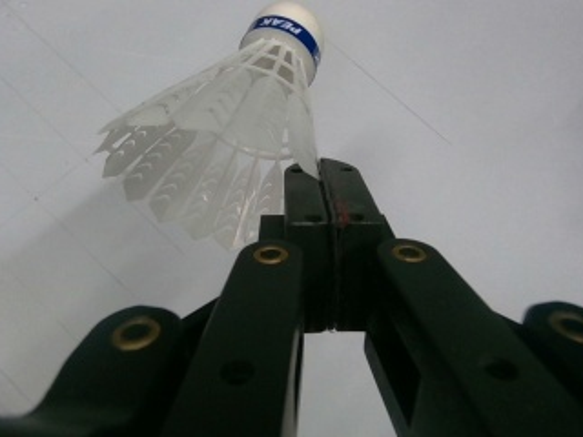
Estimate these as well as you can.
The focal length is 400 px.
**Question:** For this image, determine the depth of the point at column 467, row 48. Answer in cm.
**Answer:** 25.3 cm

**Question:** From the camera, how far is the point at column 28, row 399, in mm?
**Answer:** 170 mm

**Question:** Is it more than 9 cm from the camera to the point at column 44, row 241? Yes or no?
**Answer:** yes

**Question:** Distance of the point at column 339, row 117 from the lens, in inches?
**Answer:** 9.0 in

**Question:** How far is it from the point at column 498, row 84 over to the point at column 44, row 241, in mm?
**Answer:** 273 mm

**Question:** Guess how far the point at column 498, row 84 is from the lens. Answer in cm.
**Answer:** 24.7 cm

